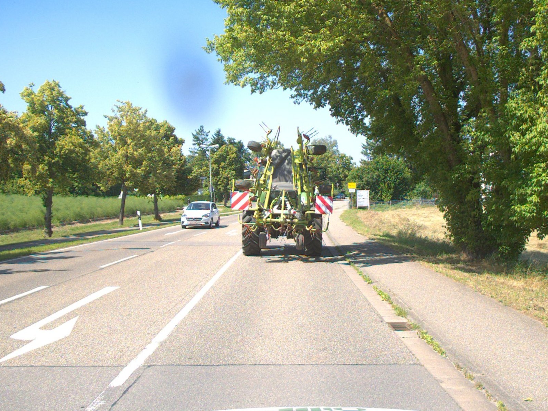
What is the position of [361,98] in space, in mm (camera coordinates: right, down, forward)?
(2861, -3324, 17917)

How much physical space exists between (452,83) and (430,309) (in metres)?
9.91

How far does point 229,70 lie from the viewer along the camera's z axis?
14687 millimetres

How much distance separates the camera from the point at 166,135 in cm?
5109

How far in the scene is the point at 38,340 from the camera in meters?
6.27

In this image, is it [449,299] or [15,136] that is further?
[15,136]

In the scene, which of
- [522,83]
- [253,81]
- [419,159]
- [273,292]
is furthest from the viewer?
[419,159]

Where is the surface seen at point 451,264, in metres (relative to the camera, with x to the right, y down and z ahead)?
(4.29, 1.36, 13.22)

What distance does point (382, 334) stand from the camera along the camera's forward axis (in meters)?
6.45

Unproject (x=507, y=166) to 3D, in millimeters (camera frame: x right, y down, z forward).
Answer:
(4640, -732, 10821)

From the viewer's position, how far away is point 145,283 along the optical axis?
1066 cm

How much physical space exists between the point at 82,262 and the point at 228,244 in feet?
20.8

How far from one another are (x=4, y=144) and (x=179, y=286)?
1515 centimetres

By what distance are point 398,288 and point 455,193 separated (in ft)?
20.2

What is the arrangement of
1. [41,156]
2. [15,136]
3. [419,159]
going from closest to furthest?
[419,159] → [15,136] → [41,156]

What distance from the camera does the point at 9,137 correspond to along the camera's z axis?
2211 cm

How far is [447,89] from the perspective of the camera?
16389 mm

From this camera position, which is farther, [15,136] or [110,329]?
[15,136]

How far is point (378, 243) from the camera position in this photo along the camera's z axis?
19206mm

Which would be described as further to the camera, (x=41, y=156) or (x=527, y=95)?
(x=41, y=156)

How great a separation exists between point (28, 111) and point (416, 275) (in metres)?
27.4

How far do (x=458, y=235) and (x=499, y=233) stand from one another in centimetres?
224

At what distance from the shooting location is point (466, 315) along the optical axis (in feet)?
23.5
